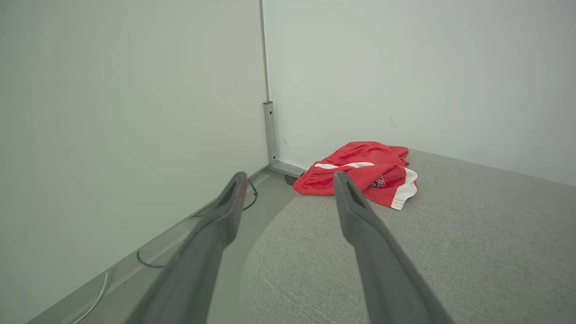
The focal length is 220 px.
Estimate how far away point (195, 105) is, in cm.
65.2
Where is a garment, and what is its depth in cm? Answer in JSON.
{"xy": [360, 173], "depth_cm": 37.7}
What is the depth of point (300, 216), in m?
0.371
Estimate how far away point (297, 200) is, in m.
0.421
